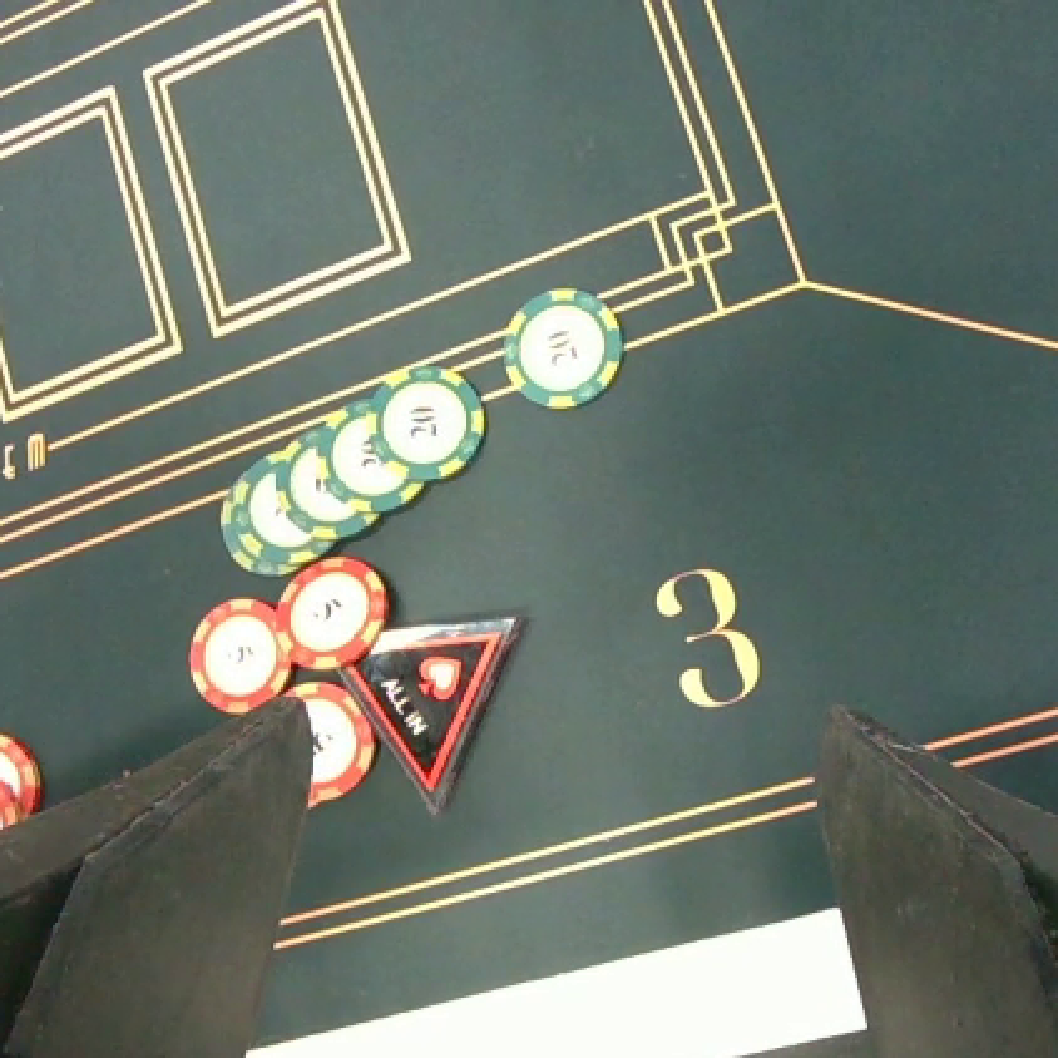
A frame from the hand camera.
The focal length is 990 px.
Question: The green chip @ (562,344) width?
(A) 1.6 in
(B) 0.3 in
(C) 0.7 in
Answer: (A)

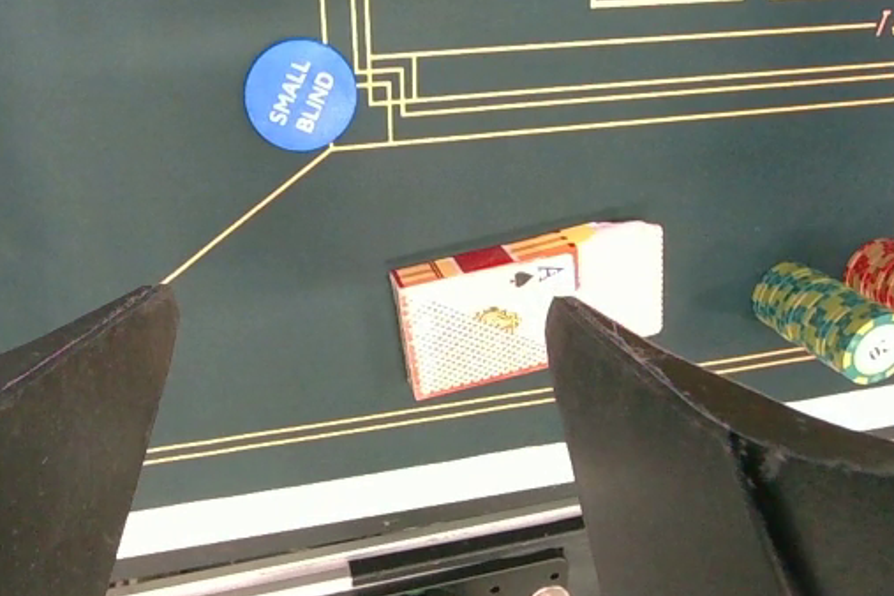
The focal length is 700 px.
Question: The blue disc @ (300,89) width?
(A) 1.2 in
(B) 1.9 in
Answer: (B)

